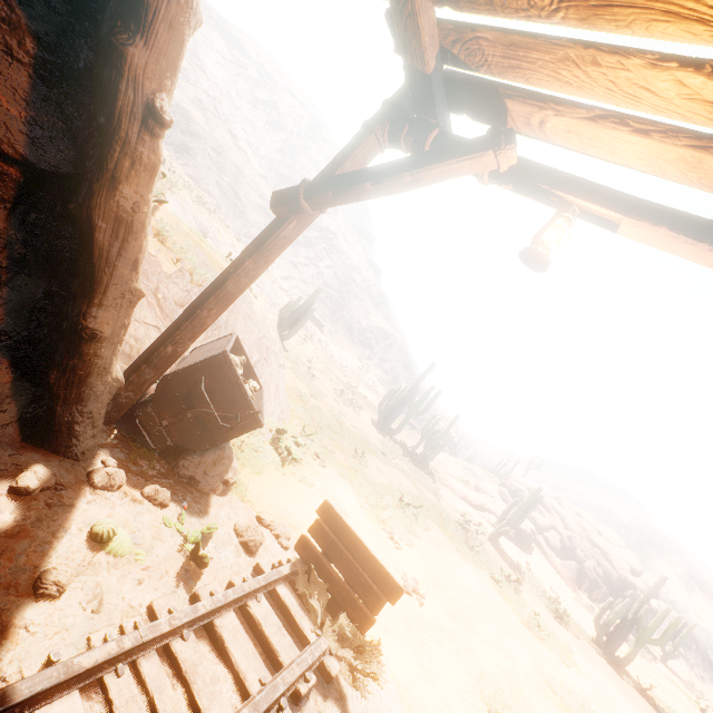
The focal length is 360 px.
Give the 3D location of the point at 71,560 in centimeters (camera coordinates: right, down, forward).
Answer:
(-188, 135, 235)

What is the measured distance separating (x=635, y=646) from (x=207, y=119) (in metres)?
68.3

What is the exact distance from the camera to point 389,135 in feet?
11.3

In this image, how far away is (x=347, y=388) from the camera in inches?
1123

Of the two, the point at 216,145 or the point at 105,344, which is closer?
the point at 105,344

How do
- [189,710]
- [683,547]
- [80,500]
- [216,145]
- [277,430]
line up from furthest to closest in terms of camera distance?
[683,547], [216,145], [277,430], [80,500], [189,710]

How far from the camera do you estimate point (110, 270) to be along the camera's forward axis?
2.42 m

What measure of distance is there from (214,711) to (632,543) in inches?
3327

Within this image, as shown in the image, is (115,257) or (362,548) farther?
(362,548)

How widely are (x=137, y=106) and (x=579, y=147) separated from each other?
9.60 feet

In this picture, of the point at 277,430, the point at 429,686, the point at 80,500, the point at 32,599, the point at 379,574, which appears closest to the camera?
the point at 32,599

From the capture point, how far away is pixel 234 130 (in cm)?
5847

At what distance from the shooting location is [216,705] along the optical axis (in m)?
2.22

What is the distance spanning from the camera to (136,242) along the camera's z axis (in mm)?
2438

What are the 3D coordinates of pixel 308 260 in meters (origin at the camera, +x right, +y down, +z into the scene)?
(-7.20, -14.32, 52.97)

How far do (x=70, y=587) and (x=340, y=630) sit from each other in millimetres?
2271

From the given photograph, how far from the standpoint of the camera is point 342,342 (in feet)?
161

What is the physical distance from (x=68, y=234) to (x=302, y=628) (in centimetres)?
372

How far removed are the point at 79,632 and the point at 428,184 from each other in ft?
12.8

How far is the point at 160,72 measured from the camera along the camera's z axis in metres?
2.03

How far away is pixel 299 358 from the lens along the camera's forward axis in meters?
22.7

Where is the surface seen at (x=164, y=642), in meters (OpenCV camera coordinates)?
(-1.25, 1.85, 2.31)

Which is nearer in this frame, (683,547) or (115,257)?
(115,257)
